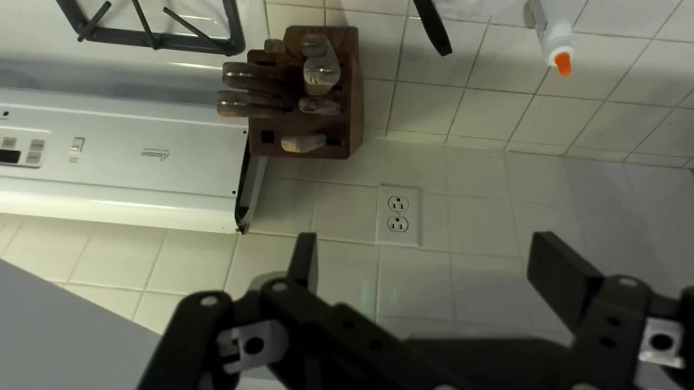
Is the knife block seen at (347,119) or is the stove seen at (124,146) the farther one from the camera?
the stove
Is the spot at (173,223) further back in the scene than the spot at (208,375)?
yep
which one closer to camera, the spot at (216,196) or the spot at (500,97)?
the spot at (216,196)
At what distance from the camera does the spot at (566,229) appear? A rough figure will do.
0.66 m
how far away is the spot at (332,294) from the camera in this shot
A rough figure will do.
0.57 m
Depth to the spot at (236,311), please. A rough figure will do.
0.11 m
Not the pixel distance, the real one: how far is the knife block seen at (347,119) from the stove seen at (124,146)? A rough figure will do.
0.33 m
